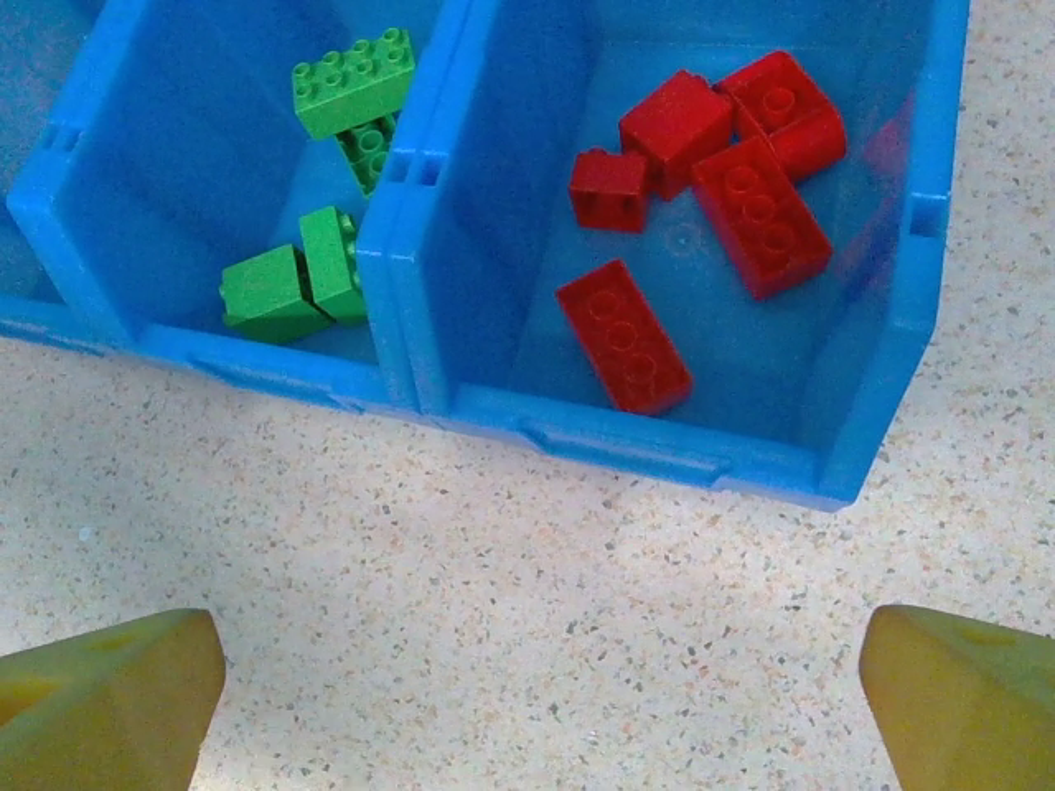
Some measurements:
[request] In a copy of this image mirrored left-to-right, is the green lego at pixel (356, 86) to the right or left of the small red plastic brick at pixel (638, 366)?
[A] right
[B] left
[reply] [A] right
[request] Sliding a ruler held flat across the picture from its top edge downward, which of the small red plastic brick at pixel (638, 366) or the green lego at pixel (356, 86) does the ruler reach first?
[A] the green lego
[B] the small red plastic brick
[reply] [A] the green lego
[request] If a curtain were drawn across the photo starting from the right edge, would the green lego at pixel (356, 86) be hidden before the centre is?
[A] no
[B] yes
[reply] [A] no
